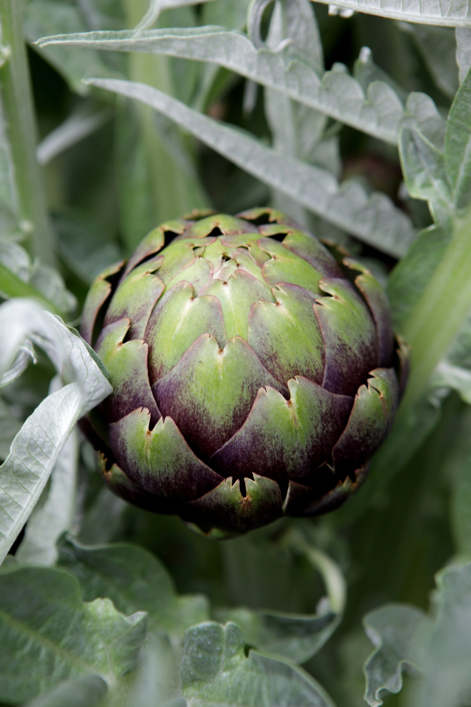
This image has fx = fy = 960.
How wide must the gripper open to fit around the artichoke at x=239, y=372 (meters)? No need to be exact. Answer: 0.09 m
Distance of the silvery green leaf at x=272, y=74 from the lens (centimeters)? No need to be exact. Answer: 30 cm
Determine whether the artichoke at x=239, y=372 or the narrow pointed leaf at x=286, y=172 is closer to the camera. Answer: the artichoke
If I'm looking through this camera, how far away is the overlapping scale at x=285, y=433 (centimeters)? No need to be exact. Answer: 26 cm
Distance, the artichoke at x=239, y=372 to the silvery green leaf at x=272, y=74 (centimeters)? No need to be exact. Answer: 10 cm
